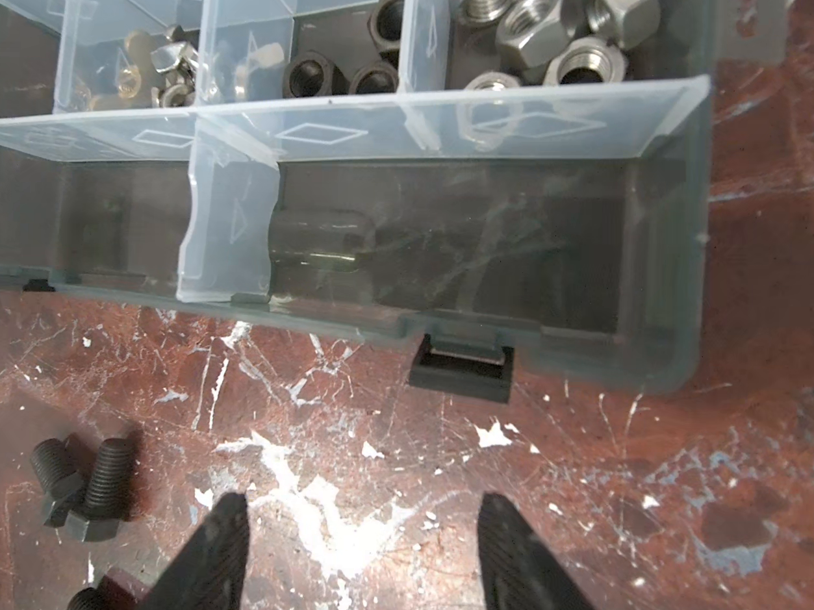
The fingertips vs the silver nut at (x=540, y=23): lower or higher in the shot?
lower
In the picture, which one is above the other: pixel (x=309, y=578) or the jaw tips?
the jaw tips
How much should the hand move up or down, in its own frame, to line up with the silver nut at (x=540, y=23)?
up by 0.088 m
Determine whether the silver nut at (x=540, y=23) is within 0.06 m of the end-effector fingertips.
no
